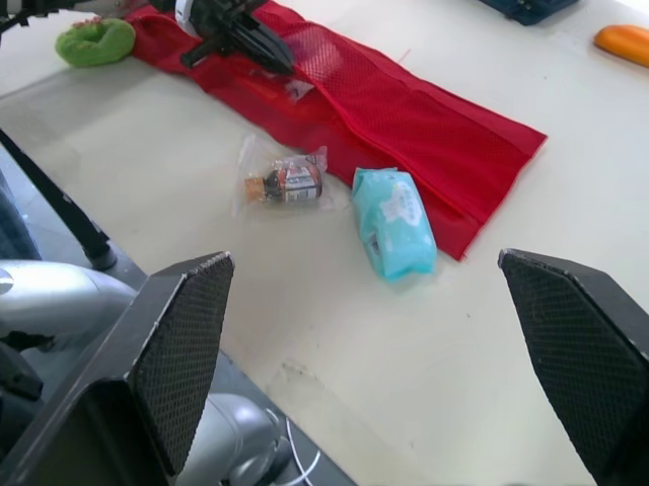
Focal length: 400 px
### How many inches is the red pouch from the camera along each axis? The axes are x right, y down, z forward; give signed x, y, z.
(1.0, -5.5, 15.3)

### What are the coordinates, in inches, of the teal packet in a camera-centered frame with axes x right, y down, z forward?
(2.0, -0.4, 11.2)

